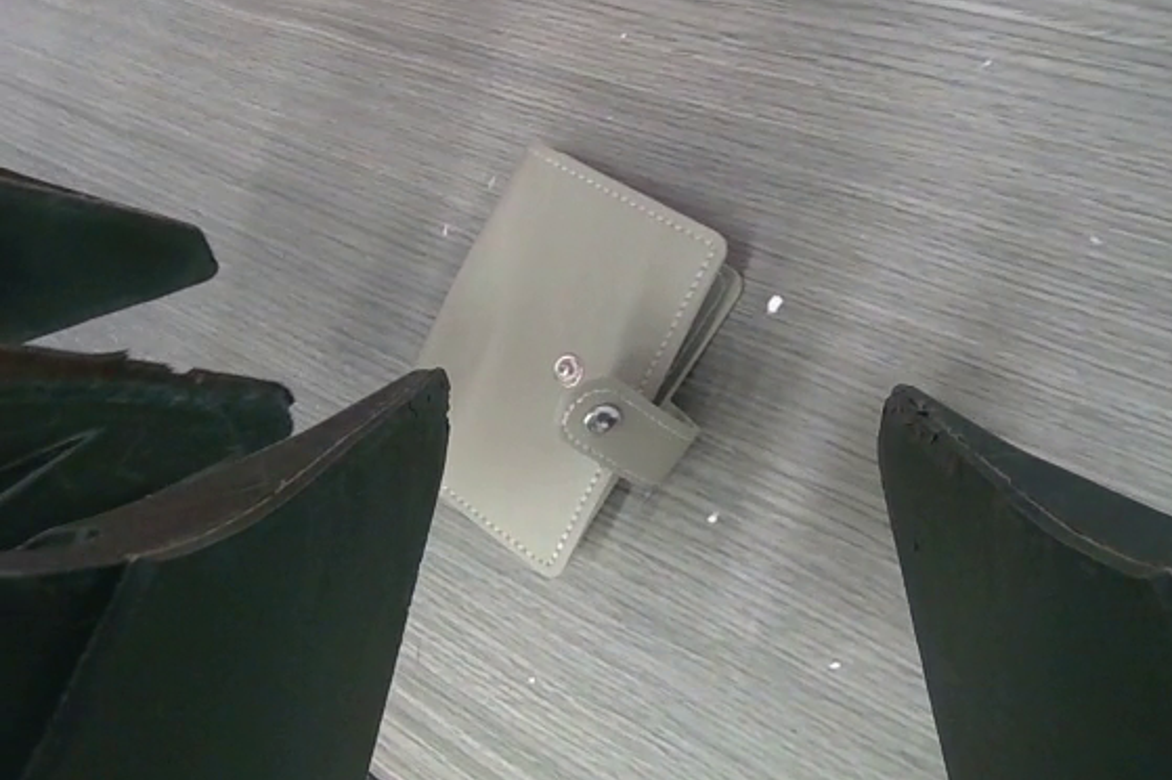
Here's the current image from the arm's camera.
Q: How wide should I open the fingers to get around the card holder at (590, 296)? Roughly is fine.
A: About 0.08 m
